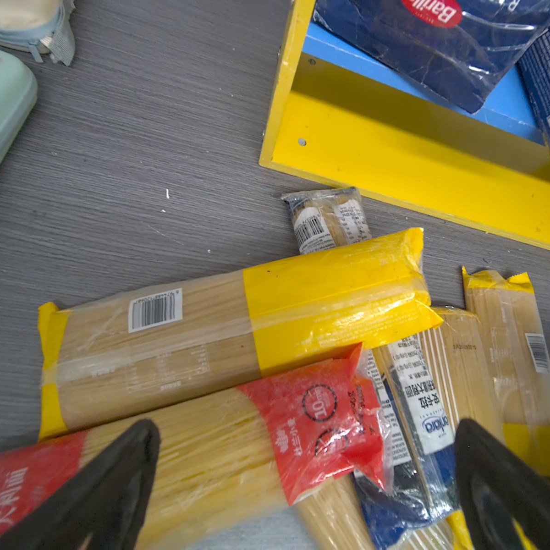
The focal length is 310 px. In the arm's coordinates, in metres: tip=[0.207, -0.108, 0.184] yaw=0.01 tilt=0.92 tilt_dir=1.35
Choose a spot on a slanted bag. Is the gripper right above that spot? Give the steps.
Slanted bag: pixel (29, 25)
Going straight down, the gripper lands at: (249, 426)
Offset right in the image ~ -0.213 m
Offset up in the image ~ 0.307 m
Image right, in the arm's axes = (cos(yaw), sin(yaw)) = (cos(0.01), sin(0.01)) = (1.000, 0.010)
Image up, in the arm's axes = (-sin(yaw), cos(yaw)) = (-0.010, 1.000)
Move = offset right * image right + offset up * image up = -0.213 * (1.000, 0.010) + 0.307 * (-0.010, 1.000) = (-0.216, 0.305) m
Target = tip + move = (0.207, -0.108) + (-0.216, 0.305) = (-0.009, 0.197) m
Distance to move = sqrt((-0.216)**2 + 0.305**2) = 0.374 m
Lined up (within 0.02 m)? 0.374 >= 0.02, so no
